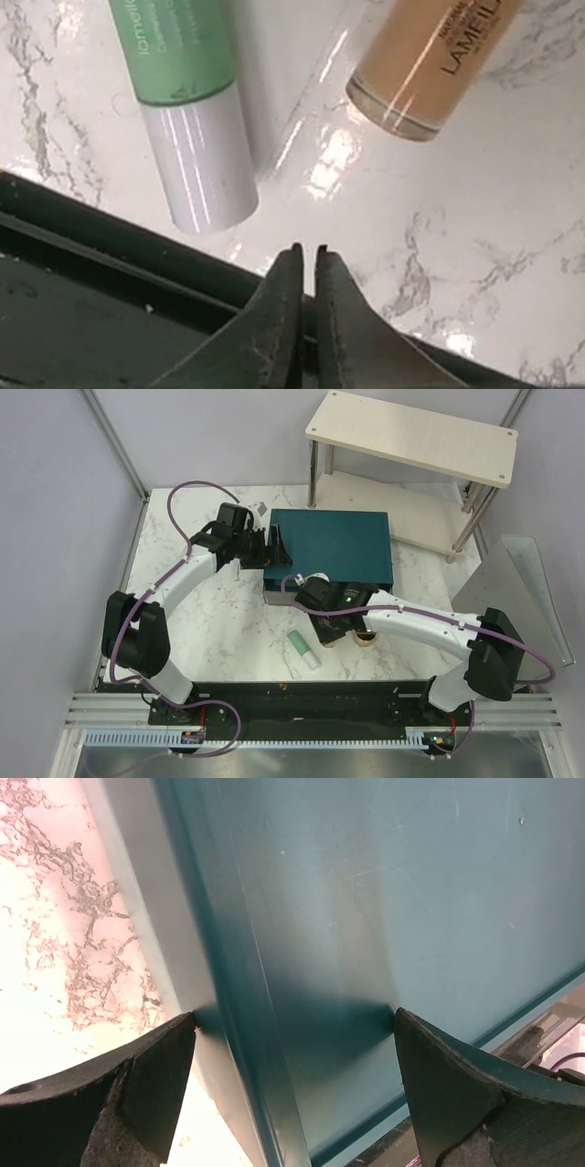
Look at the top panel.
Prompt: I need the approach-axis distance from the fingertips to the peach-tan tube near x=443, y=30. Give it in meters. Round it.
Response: It's 0.07 m.

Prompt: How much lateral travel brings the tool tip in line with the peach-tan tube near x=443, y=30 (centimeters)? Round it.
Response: Best guess: 4 cm right.

